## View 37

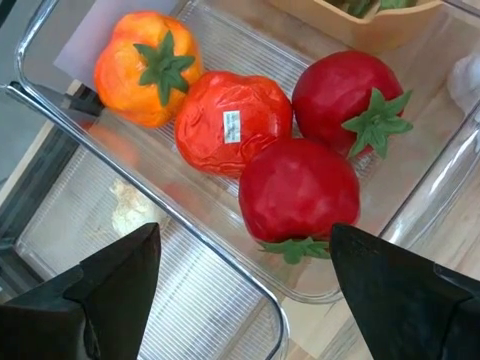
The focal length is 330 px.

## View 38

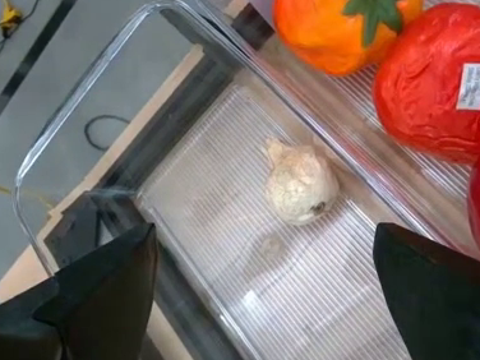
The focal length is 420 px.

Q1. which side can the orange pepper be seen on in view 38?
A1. right

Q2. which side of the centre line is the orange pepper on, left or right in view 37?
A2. left

